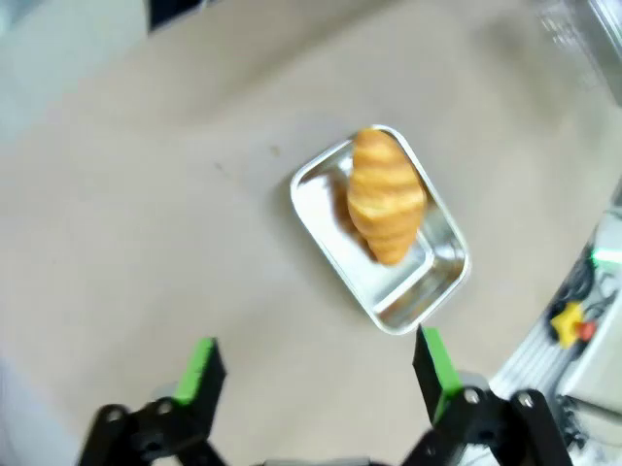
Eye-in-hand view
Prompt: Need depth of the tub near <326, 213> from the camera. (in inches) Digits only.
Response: 14

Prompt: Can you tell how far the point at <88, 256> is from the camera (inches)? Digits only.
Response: 12

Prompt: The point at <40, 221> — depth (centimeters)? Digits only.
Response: 28

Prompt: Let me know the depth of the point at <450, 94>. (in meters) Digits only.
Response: 0.41

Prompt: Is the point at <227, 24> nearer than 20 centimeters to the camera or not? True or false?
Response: False

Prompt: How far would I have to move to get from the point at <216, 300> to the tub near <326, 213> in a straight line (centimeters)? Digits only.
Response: 14

